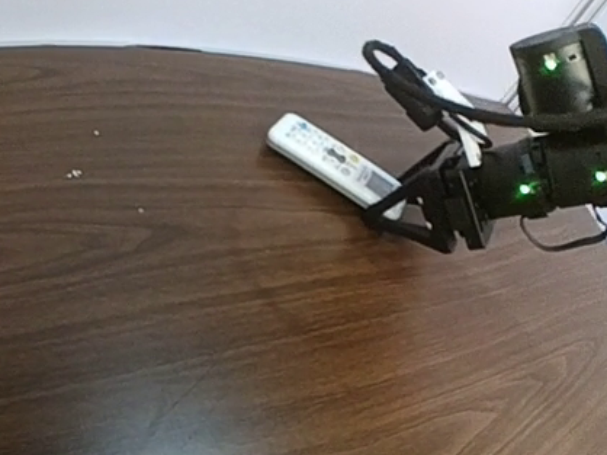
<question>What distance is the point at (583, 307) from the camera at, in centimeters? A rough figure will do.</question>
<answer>51cm</answer>
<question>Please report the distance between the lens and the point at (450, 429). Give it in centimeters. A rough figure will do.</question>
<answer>32cm</answer>
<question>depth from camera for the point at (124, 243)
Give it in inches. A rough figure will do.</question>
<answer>12in</answer>
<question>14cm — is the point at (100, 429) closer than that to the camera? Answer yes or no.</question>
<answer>no</answer>
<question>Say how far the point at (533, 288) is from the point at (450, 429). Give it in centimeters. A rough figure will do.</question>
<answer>23cm</answer>
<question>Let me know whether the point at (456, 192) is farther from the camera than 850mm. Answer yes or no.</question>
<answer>no</answer>
